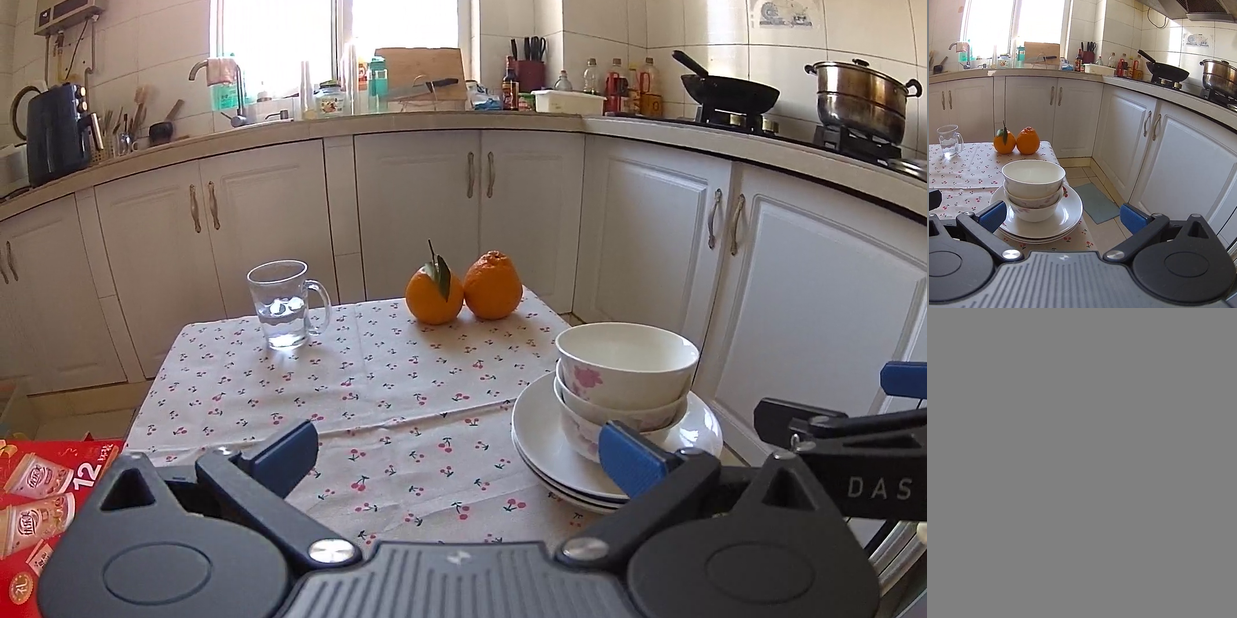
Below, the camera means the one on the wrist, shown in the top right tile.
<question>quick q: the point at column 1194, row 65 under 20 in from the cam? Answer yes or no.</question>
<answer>No</answer>
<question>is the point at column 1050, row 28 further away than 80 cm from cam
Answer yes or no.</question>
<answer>Yes</answer>
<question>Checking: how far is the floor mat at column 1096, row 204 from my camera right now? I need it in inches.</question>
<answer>Roughly 47.3 in.</answer>
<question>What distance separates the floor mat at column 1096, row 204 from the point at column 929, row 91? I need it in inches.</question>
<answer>The distance is about 58.7 in.</answer>
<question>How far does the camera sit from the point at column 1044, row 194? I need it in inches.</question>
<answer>Somewhere near 10.2 in.</answer>
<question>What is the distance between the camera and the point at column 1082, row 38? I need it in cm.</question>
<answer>The camera is 152.8 cm from the point at column 1082, row 38.</answer>
